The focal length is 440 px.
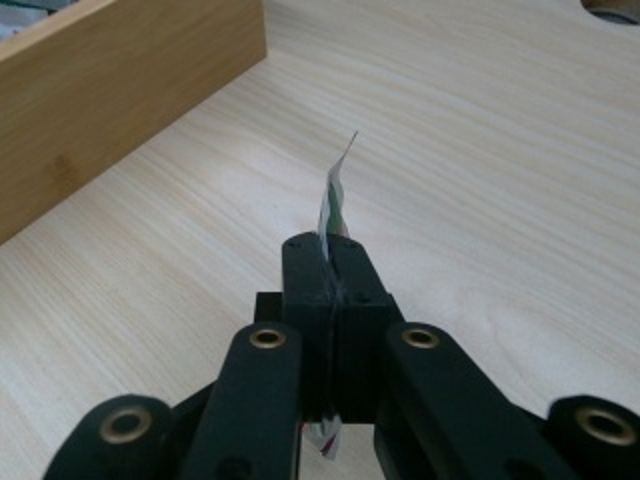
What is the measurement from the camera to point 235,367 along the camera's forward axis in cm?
6.4

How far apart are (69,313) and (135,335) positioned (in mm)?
32

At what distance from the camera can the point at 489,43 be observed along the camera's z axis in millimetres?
287

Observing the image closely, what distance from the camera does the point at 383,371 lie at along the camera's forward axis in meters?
0.076

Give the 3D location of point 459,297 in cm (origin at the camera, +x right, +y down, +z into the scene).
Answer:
(5.7, 2.4, 18.6)

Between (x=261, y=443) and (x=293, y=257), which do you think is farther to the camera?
(x=293, y=257)

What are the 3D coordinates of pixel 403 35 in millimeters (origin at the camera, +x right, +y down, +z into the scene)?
(54, -136, 292)

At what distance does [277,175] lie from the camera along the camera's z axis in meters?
0.222

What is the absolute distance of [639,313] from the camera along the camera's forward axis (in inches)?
7.26

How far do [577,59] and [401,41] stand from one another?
0.106 metres

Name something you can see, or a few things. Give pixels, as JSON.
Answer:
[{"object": "thin white tea packet", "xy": [335, 201]}]

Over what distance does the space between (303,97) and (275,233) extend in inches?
3.85

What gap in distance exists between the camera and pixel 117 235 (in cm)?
19.9

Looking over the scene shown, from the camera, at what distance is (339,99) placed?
0.255m

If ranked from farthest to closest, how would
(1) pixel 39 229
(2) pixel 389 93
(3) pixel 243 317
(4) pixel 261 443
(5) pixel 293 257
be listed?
(2) pixel 389 93 > (1) pixel 39 229 > (3) pixel 243 317 > (5) pixel 293 257 > (4) pixel 261 443

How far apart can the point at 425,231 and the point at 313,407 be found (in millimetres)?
136

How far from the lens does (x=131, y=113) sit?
0.216 m

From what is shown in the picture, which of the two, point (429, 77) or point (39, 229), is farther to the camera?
point (429, 77)
